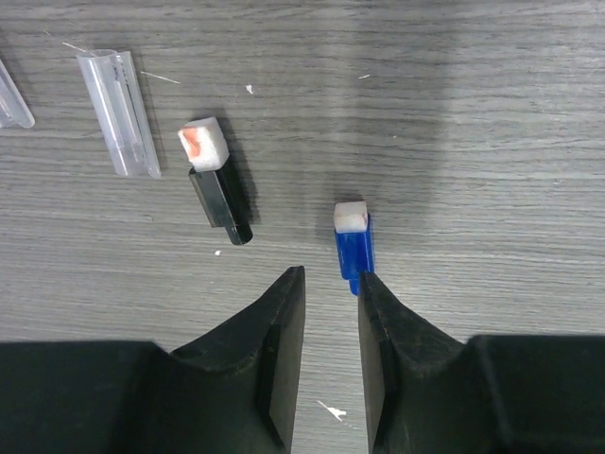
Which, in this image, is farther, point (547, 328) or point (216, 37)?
point (547, 328)

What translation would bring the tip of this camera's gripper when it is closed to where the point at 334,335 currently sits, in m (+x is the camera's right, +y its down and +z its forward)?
(0.005, 0.034, 0.048)

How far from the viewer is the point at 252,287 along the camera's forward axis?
0.610 feet

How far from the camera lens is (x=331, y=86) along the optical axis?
0.417 feet

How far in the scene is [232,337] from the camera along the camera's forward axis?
8.4cm

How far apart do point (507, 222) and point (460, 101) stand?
0.166 feet

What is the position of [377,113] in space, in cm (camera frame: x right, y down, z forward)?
(2.4, -3.6, 12.9)

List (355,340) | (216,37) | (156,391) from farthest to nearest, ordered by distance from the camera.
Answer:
(355,340)
(216,37)
(156,391)

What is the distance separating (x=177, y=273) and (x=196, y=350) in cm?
11.6

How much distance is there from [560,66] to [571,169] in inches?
1.40

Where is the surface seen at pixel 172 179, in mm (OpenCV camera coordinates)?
(-49, -18, 158)

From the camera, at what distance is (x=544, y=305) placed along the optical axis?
16.5 cm

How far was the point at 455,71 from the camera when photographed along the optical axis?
11.8 centimetres

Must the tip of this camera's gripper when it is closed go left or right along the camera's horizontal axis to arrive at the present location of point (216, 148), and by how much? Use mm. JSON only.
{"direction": "left", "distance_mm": 38}

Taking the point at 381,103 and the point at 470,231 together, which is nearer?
the point at 381,103

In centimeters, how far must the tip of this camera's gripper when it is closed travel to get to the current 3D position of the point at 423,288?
4.7

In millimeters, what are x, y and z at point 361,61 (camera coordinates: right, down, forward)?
(18, -49, 121)

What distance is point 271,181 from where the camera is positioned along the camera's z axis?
15.1 centimetres

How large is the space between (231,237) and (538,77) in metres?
0.115

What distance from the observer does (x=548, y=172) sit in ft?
0.429

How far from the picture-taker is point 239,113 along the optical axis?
13.8 centimetres

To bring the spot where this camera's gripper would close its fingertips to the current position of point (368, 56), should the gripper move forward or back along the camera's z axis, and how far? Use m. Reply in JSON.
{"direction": "back", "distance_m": 0.029}

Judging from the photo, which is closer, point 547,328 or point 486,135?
point 486,135

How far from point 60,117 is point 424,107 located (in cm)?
12.6

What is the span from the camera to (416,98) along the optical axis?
125mm

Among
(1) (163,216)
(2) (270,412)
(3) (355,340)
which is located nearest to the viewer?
(2) (270,412)

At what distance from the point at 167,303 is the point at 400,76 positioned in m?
0.148
